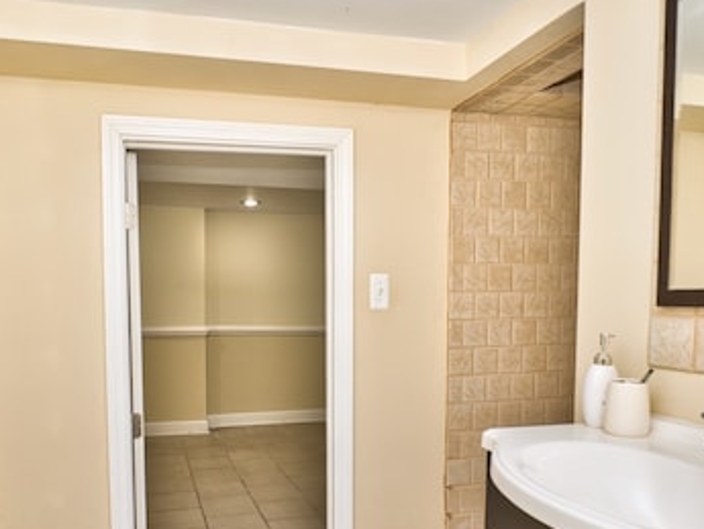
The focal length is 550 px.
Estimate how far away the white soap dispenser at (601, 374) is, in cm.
128.5
